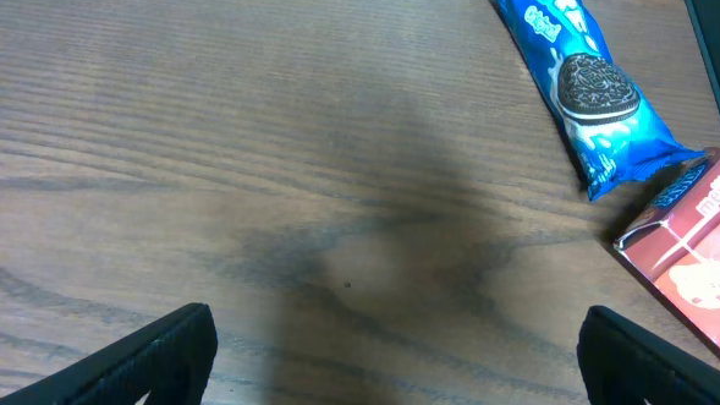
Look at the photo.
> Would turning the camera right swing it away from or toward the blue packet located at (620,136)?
toward
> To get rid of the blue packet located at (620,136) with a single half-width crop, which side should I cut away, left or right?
right
